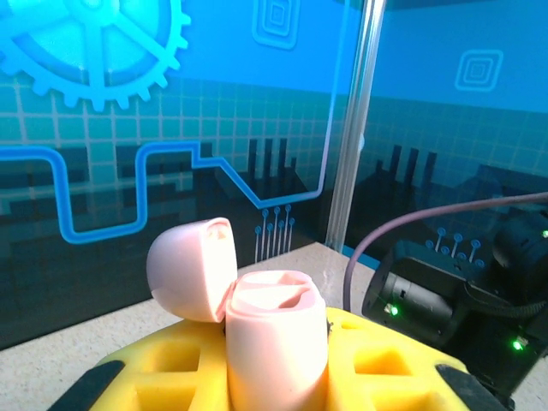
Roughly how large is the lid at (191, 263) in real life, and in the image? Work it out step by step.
True size ≈ 2.2 cm
Opposite edges: (191, 223), (191, 319)
Size in the image = 319 - 223 = 96 px
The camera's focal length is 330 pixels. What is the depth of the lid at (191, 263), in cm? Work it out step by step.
Distance = focal length × true size / size in the image = 330 × 2.2 / 96 = 7.6 cm
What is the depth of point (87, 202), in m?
0.509
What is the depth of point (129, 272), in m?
0.588
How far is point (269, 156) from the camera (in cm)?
73.1
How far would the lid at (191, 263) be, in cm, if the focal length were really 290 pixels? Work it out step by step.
Distance = focal length × true size / size in the image = 290 × 2.2 / 96 = 6.6 cm
